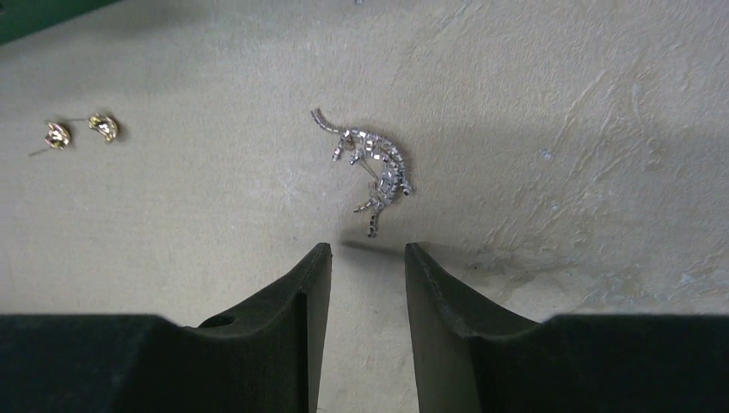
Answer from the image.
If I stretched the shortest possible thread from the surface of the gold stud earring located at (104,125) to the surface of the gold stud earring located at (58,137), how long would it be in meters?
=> 0.018
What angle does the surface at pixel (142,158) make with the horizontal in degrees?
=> 0
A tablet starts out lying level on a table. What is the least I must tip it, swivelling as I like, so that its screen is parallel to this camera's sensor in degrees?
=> 28
